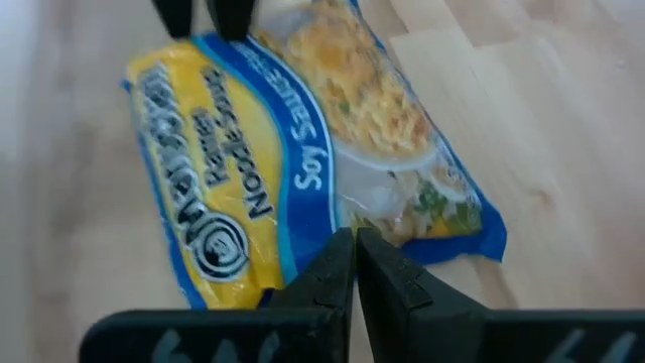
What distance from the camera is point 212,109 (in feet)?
0.397

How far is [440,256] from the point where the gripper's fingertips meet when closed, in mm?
36

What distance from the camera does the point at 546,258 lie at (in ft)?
0.431

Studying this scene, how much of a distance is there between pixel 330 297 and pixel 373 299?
0.023 meters

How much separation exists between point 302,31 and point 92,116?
0.360 ft

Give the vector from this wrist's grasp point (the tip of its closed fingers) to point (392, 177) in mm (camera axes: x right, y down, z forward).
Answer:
(13, -21, 2)

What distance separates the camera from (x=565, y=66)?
0.569 feet

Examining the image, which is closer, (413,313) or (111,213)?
(413,313)

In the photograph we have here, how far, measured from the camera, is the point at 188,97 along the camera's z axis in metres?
0.123

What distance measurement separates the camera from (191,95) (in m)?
0.124

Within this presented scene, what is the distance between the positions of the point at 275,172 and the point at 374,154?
0.035m

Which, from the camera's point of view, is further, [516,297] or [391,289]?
[516,297]

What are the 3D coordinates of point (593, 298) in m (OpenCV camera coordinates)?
(0.103, 0.044, 0.125)

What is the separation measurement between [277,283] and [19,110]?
0.160 meters

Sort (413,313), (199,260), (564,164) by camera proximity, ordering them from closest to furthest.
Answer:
1. (413,313)
2. (199,260)
3. (564,164)

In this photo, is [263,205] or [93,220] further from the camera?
[93,220]

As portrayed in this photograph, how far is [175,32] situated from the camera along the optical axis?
160 millimetres

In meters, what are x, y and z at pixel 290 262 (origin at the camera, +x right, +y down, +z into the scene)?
(-0.011, 0.024, 0.101)

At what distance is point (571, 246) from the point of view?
134 mm

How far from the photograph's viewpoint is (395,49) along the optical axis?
17.6cm

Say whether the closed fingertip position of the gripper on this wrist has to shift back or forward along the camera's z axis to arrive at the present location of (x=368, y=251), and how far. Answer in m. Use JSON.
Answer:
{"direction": "back", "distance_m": 0.024}

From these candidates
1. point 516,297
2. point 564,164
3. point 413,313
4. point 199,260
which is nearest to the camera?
point 413,313

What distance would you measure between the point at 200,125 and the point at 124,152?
0.183 ft

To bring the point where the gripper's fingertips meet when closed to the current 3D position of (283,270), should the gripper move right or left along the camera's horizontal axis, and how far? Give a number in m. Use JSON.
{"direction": "left", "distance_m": 0.023}

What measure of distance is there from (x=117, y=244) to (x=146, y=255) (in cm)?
1.4

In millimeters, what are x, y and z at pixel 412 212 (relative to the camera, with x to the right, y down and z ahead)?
(29, 9, 110)

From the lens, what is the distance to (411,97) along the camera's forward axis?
0.126 m
